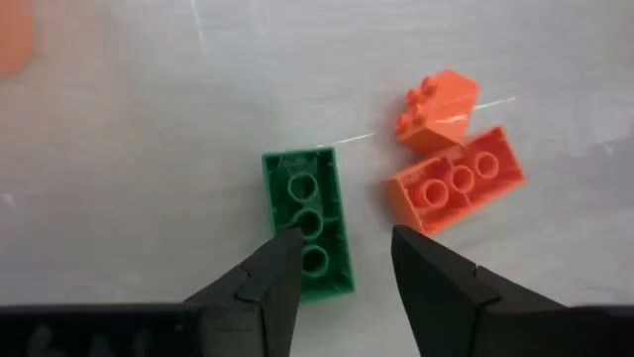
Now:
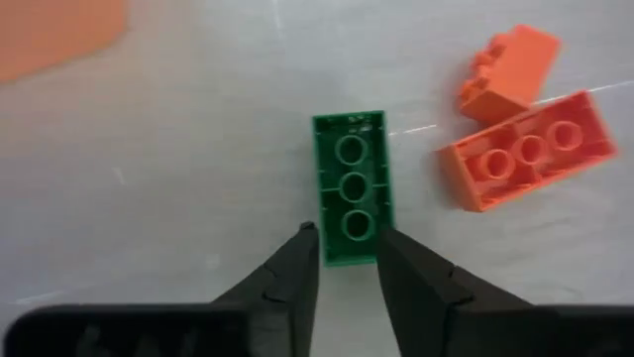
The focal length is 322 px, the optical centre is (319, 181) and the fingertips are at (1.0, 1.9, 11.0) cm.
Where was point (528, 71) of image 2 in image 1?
[456, 111]
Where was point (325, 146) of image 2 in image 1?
[276, 183]
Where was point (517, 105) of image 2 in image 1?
[449, 140]
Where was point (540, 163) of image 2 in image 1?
[469, 190]
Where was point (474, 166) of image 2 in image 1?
[414, 195]
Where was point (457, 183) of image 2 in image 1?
[402, 213]
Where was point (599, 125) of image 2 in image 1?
[512, 155]
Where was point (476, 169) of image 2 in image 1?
[417, 197]
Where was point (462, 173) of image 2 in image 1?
[407, 202]
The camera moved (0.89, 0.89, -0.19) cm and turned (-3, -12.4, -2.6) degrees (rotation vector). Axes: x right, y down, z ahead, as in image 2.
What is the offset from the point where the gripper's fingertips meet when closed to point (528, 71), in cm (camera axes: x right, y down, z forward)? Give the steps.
In image 1: (456, 111)
Lens distortion: small
With the camera's turn undone = (456, 111) rotated by (3, 12.4, 2.6) degrees = (555, 92)
Shift in x = 555 - 528 = 27 px
Pixels from centre = 555 - 319 = 236 px
Depth = (focal length * move right - pixels from centre * move ahead) / shift = (322 * 0.89 - 236 * (-0.19)) / 27 = (286.58 - (-44.84)) / 27 = 331.42 / 27 = 12.3 cm
Right of the camera = (x - centre x) * depth / focal length = (528 - 319) * 12.3 / 322 = 8.0 cm
Down from the camera = (y - centre y) * depth / focal length = (71 - 181) * 12.3 / 322 = -4.2 cm
Offset = (right, down, depth) - fingertips = (8.0, -4.2, 12.3) - (1.0, 1.9, 11.0) = (7.0, -6.1, 1.3) cm
Would the fingertips close on that exact spot? no
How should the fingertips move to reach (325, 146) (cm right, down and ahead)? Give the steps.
In image 1: (276, 183)
Lens distortion: small
With the camera's turn undone = (276, 183) rotated by (3, 12.4, 2.6) degrees = (346, 166)
Shift in x = 346 - 325 = 21 px
Pixels from centre = 346 - 319 = 27 px
Depth = (focal length * move right - pixels from centre * move ahead) / shift = (322 * 0.89 - 27 * (-0.19)) / 21 = (286.58 - (-5.13)) / 21 = 291.71 / 21 = 13.9 cm
Right of the camera = (x - centre x) * depth / focal length = (325 - 319) * 13.9 / 322 = 0.3 cm
Down from the camera = (y - centre y) * depth / focal length = (146 - 181) * 13.9 / 322 = -1.5 cm
Offset = (right, down, depth) - fingertips = (0.3, -1.5, 13.9) - (1.0, 1.9, 11.0) = (-0.7, -3.4, 2.9) cm
Would the fingertips close on that exact spot? no
